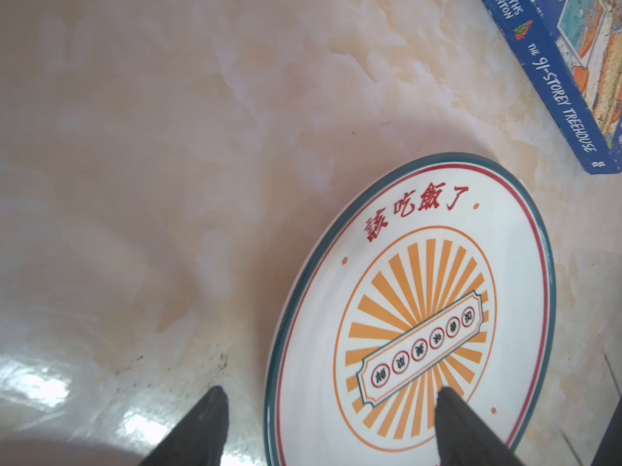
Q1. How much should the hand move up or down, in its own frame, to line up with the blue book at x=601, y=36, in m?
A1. 0.112 m up

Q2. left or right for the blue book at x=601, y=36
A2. Right

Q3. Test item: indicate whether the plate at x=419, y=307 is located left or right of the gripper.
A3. Right

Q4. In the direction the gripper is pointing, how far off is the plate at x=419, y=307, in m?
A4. Around 0.071 m

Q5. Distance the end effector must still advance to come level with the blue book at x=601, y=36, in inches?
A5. Around 6.1 in

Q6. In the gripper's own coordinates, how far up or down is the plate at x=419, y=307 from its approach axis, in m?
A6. 0.021 m down

